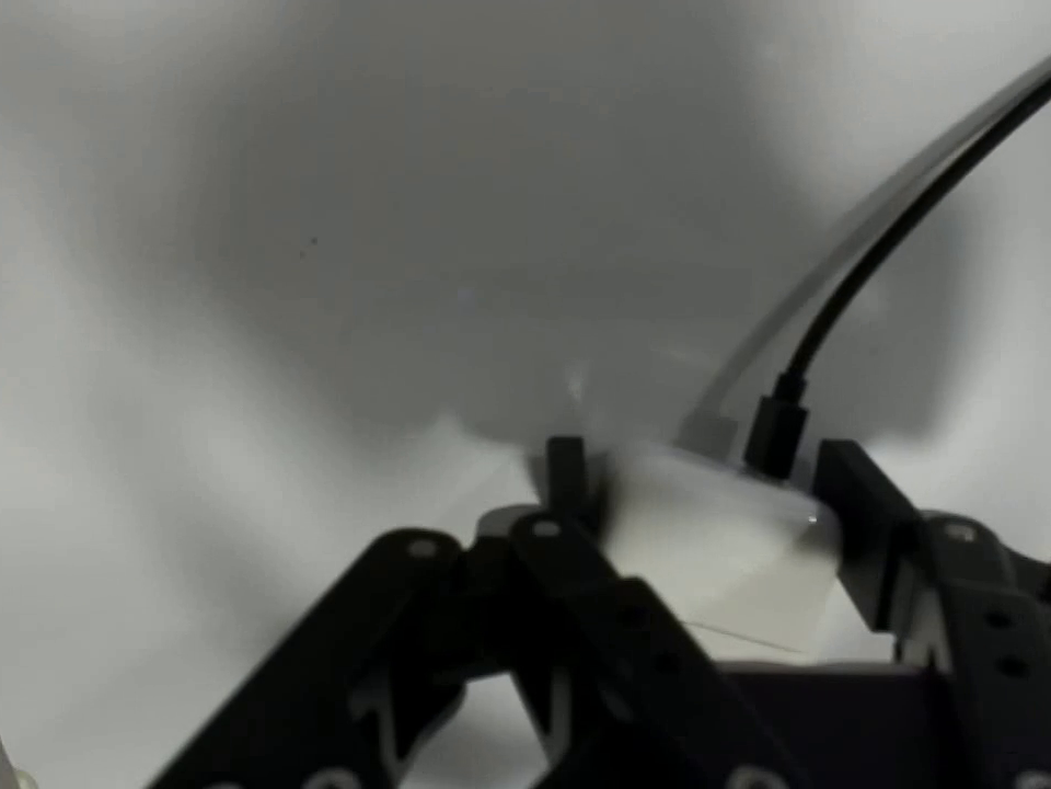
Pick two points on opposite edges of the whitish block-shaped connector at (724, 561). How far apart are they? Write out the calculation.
Physical span ~ 4.3 cm
Endpoints: (607, 520), (824, 597)
Span in the image = sqrt((824 - 607)**2 + (597 - 520)**2) = 230 px
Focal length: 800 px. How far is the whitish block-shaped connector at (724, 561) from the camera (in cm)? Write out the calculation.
Depth = focal length * physical span / span in the image = 800 * 4.3 / 230 = 15.0 cm
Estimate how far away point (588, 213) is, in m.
0.17
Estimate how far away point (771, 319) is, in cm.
17.2
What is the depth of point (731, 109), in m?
0.17
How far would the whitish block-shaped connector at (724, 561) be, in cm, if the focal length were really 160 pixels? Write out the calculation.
Depth = focal length * physical span / span in the image = 160 * 4.3 / 230 = 3.0 cm
